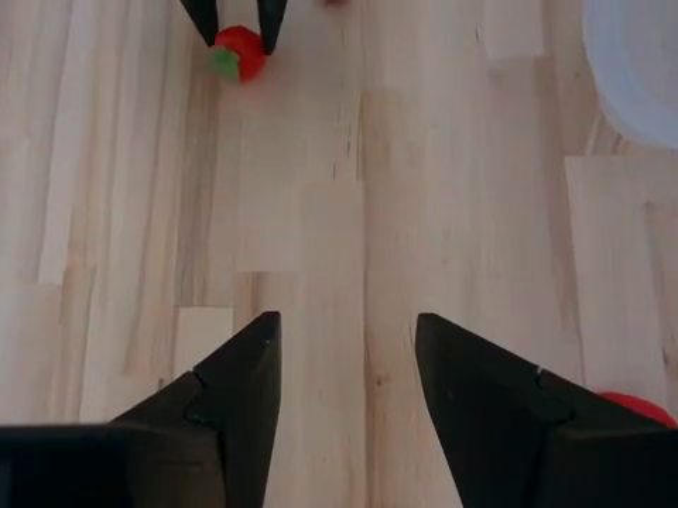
Looking at this photo, what's the depth of the spot at pixel 259,442 in mm? Format: JSON
Answer: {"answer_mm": 80}
Compute the depth of the spot at pixel 50,381 in camera coordinates. (Unit: mm) Format: JSON
Answer: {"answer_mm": 326}
please estimate depth for the spot at pixel 245,394
(Unit: mm) Format: JSON
Answer: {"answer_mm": 68}
Which one's further back, the spot at pixel 235,402 or the spot at pixel 425,359? Format: JSON
Answer: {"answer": "spot at pixel 425,359"}
